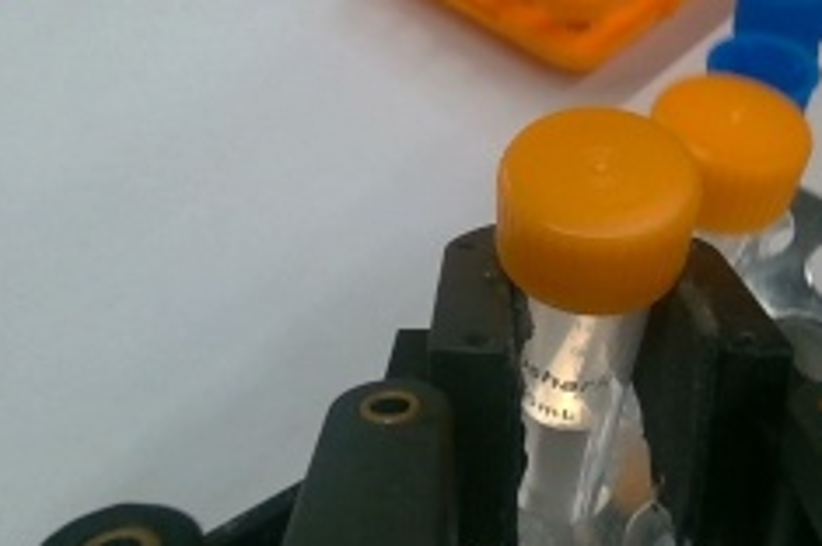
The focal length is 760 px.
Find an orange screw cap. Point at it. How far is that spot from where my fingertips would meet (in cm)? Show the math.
Where the fingertips would meet: pixel (564, 293), depth ≈ 11.2 cm
Orange screw cap: pixel (596, 176), depth ≈ 7.5 cm
Forward = object depth - fingertip depth = 7.5 - 11.2 = -3.7 cm
Right of the fingertips ≈ 0.0 cm
Down from the fingertips ≈ -1.2 cm
Straight-line distance = sqrt(forward^2 + right^2 + down^2) = sqrt((-3.7)^2 + 0.0^2 + (-1.2)^2) = 3.9 cm
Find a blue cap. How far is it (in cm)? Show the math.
Position in the image: (760, 57)
Opposite edges: (717, 42), (817, 84)
Span in the image = sqrt((817 - 717)^2 + (84 - 42)^2) = 108 px
True span ≈ 1.3 cm
Depth = focal length * true span / span in the image = 760 * 1.3 / 108 = 9.1 cm
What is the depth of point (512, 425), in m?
0.080
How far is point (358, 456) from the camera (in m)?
0.067
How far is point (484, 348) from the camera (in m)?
0.078
